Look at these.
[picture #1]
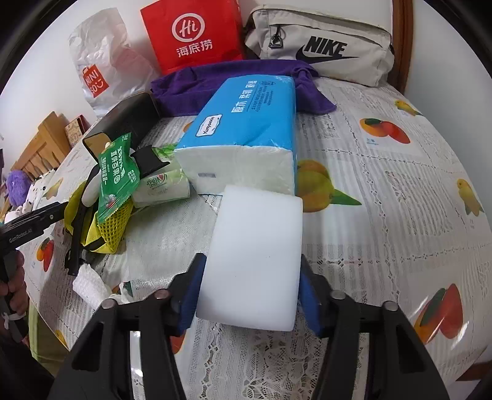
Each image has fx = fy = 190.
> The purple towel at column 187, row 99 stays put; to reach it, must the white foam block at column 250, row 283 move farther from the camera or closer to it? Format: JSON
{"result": "farther"}
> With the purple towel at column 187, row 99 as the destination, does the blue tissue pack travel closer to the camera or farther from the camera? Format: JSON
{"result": "farther"}
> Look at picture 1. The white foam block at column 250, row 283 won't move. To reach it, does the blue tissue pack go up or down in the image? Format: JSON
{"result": "down"}
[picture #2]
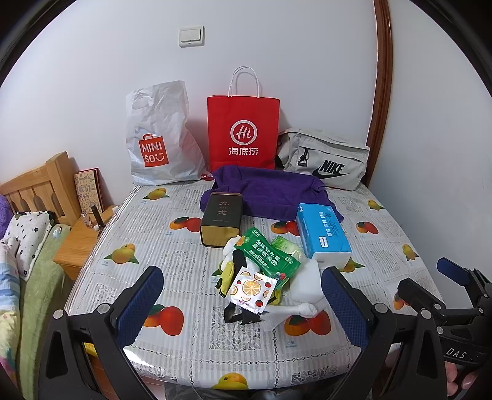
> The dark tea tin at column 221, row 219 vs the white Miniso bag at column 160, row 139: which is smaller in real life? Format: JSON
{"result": "dark tea tin"}
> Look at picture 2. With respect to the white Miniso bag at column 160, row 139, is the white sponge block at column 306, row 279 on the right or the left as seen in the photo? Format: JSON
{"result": "right"}
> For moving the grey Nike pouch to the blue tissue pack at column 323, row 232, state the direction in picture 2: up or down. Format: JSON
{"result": "down"}
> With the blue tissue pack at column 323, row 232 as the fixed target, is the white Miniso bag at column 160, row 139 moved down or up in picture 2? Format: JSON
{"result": "down"}
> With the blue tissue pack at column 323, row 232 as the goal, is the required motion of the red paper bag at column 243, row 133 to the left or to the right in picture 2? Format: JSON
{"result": "right"}
